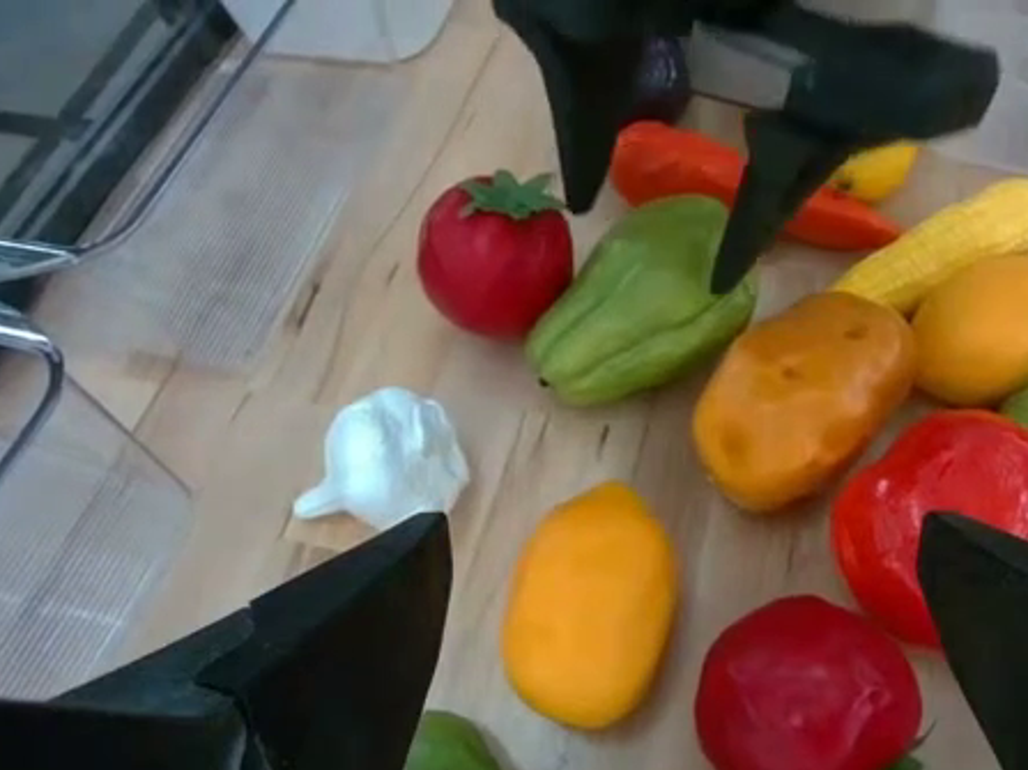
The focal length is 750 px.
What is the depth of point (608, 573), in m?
0.236
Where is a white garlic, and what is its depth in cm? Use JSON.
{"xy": [396, 474], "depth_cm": 26.6}
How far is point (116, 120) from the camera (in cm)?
41.5
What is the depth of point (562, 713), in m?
0.230
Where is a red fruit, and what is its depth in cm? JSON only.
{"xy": [495, 256], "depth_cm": 29.4}
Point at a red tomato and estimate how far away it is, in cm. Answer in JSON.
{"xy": [806, 690], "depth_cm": 20.6}
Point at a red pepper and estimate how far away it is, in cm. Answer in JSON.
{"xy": [672, 162], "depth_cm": 34.4}
